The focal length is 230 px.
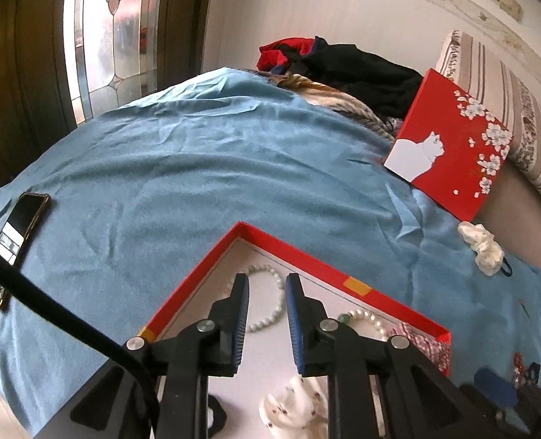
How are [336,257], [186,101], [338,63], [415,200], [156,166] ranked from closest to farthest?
[336,257] → [156,166] → [415,200] → [186,101] → [338,63]

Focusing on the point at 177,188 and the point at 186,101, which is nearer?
the point at 177,188

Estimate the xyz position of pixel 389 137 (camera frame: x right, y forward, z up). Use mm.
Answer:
(278, 471, 191)

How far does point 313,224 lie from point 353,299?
0.324ft

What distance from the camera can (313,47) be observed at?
56.7 cm

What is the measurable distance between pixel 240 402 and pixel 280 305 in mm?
90

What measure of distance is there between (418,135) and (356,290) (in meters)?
0.335

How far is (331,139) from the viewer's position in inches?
16.22

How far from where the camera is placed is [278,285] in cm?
20.4

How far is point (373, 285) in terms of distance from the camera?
0.228m

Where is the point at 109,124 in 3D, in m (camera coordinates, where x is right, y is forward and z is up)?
(-0.297, 0.329, 0.177)

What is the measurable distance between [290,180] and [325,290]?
0.527ft

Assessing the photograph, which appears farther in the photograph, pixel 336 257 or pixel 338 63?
pixel 338 63

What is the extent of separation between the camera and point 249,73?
0.485 meters

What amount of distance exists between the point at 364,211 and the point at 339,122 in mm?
234

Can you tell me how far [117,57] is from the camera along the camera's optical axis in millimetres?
515

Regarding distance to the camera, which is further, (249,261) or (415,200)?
(415,200)

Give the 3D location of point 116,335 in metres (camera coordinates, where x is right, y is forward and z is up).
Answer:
(-0.125, 0.141, -0.094)

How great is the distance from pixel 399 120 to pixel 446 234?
1.107 feet

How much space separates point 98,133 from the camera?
0.307 meters

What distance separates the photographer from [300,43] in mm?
594

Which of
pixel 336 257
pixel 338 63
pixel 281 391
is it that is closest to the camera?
pixel 281 391

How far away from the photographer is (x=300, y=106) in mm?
457
